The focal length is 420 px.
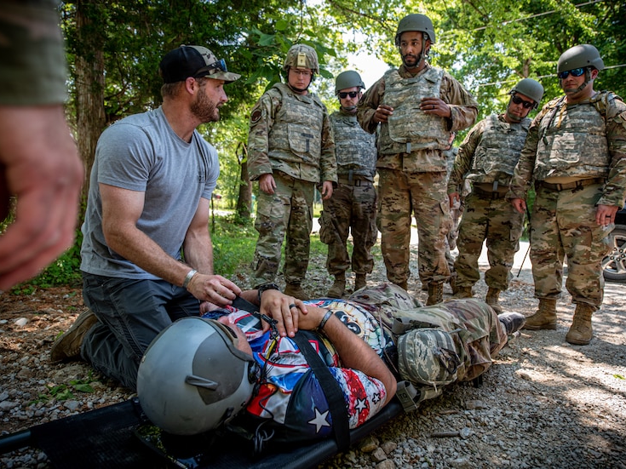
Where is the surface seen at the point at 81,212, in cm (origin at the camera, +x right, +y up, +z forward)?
(-272, 26, 504)

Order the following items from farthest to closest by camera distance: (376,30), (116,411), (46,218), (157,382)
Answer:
(376,30) > (116,411) > (157,382) > (46,218)

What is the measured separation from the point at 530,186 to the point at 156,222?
139 inches

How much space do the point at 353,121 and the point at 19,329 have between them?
165 inches

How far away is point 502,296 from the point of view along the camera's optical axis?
516 centimetres

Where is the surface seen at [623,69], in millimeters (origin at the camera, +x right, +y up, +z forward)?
(9180, 4890, 12215)

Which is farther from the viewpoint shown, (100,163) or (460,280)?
(460,280)

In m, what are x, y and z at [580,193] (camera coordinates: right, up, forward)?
(2.34, 0.36, 3.62)

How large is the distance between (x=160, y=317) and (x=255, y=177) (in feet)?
6.41

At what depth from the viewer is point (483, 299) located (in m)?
5.04

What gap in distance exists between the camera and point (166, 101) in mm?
2676

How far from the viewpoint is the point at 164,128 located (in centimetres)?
264

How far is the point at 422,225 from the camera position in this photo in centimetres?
417

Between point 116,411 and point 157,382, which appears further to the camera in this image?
point 116,411

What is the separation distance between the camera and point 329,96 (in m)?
17.1

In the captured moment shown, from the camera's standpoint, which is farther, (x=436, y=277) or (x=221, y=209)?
(x=221, y=209)

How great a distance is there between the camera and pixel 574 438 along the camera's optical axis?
2172 millimetres

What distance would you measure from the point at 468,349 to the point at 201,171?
2.02 m

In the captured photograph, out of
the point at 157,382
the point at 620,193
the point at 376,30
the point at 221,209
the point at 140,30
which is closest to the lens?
the point at 157,382

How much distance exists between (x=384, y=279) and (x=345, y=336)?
410cm

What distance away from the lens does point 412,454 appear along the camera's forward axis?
2060 mm

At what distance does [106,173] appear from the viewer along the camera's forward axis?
7.58ft

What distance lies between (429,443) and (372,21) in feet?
25.9
